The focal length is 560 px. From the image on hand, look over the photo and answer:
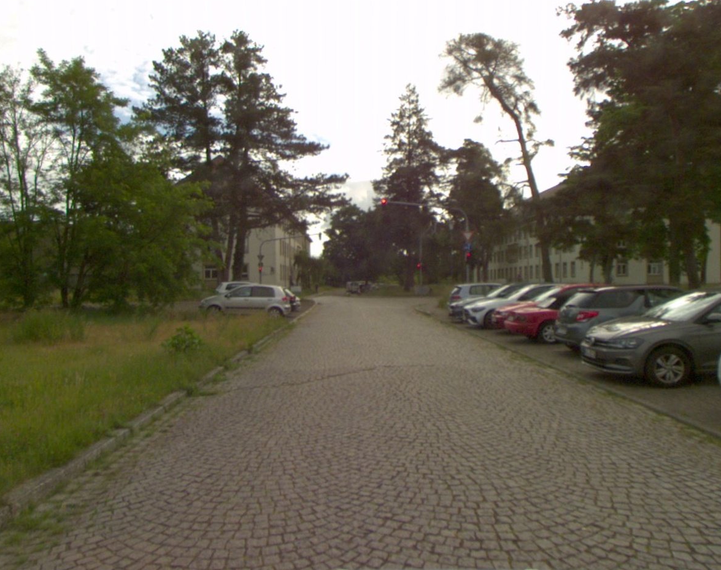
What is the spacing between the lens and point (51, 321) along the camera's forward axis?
13866 mm

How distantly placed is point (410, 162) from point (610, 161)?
38753 millimetres

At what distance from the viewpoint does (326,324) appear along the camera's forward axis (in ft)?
70.9

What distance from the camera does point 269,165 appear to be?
4633cm

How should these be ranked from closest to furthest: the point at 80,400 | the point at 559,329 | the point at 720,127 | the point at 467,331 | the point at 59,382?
the point at 80,400 < the point at 59,382 < the point at 559,329 < the point at 467,331 < the point at 720,127

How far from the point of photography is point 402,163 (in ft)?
214

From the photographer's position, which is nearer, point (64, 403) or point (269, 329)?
point (64, 403)

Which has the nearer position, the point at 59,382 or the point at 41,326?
the point at 59,382

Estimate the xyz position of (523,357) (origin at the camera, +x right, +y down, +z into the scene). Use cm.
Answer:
(348, 156, 1214)

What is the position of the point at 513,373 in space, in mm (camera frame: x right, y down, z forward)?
(2738, 1594, 10134)

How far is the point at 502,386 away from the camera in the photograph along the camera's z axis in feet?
28.7

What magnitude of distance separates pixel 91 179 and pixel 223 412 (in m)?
15.9

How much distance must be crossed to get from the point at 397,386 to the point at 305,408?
69.4 inches

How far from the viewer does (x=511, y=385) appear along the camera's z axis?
887cm

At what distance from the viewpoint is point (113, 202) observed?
2081 cm

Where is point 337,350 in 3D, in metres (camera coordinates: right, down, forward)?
(-0.58, 1.57, 13.41)

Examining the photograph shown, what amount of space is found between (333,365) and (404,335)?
5784 millimetres

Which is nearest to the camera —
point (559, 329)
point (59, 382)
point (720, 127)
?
point (59, 382)

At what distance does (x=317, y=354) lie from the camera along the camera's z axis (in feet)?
41.8

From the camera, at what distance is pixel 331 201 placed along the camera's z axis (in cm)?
4154

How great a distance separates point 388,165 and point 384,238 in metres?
8.83

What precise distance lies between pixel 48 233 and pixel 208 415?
1727 centimetres

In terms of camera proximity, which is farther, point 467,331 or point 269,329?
point 467,331
